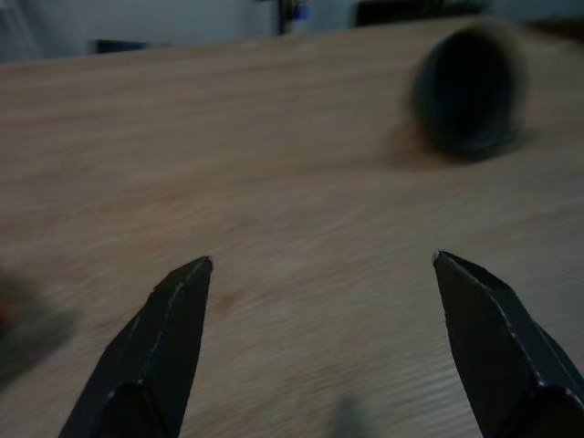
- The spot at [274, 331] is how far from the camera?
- The camera is 18.8 centimeters from the spot at [274, 331].
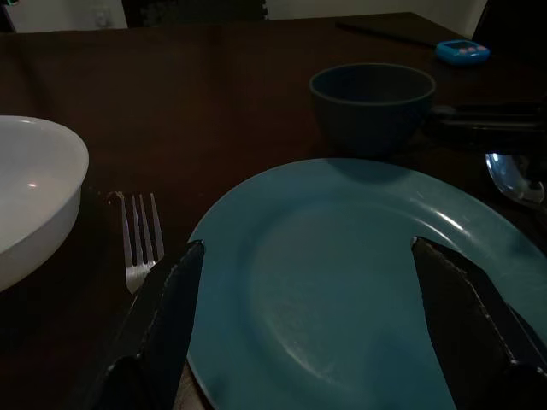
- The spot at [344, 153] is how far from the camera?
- The camera is 29.9 centimeters from the spot at [344, 153].
